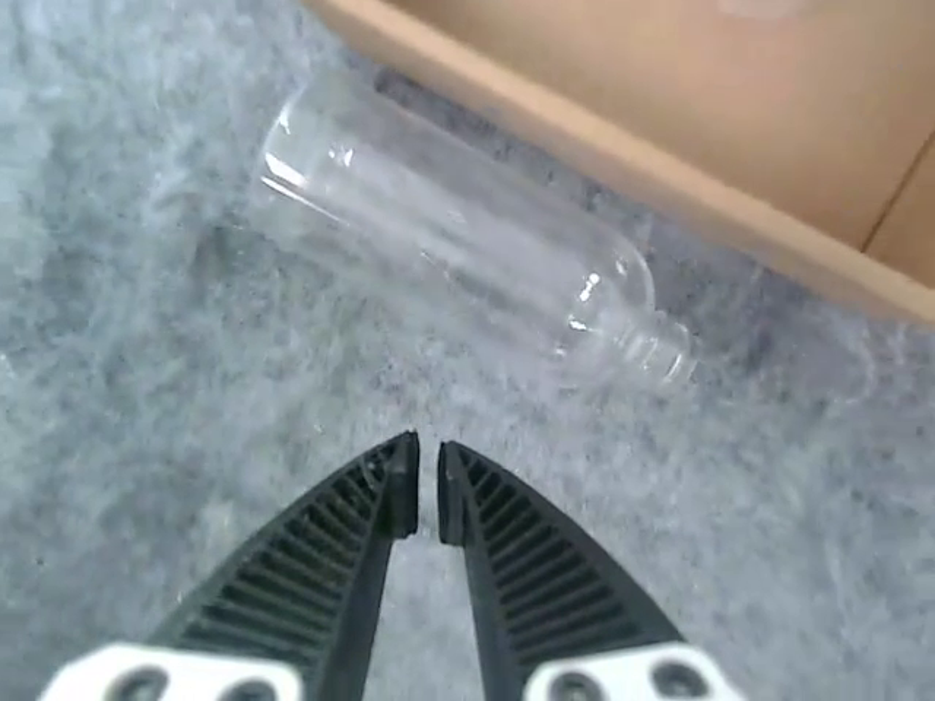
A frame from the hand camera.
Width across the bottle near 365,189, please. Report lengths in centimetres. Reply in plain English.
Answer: In reality, the bottle near 365,189 is 4.8 cm wide.
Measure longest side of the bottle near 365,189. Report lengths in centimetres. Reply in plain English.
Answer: Measured end to end, the bottle near 365,189 is approximately 13.6 cm.
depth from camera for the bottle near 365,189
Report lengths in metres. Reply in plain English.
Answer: The range from the camera to the bottle near 365,189 is 0.183 m.
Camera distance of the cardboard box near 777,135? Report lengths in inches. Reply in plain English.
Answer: The camera is separated from the cardboard box near 777,135 by 7.1 in.
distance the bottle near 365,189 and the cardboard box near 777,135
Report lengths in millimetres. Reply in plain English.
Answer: The straight-line distance between the bottle near 365,189 and the cardboard box near 777,135 is 114 mm.
